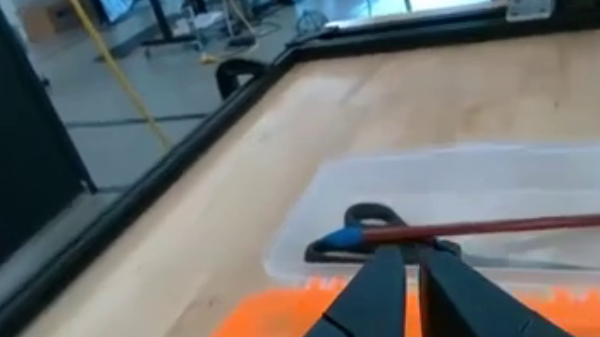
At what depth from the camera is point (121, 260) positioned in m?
0.446

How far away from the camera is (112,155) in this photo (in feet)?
8.877

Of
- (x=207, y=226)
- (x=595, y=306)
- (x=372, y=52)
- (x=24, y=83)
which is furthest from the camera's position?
(x=24, y=83)

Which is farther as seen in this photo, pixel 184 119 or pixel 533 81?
pixel 184 119

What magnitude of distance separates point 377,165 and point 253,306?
0.145 metres

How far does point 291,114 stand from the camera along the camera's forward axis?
0.610 m

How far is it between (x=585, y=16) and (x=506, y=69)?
0.432 feet

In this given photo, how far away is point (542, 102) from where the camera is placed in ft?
1.581

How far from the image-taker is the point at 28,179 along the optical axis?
2166mm

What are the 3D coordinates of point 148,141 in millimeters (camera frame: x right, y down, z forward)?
(-712, -127, 2727)

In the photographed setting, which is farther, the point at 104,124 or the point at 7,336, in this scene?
the point at 104,124

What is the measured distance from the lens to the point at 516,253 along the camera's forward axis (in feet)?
1.043

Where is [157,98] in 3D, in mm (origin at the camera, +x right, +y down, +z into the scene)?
(-812, -401, 3293)

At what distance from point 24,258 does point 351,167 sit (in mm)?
1938

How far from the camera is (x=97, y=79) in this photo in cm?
401.4

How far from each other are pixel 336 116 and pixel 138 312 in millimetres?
280

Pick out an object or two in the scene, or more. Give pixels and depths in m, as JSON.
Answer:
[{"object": "reddish pencil", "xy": [495, 224], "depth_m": 0.329}]

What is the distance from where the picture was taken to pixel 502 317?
0.240ft
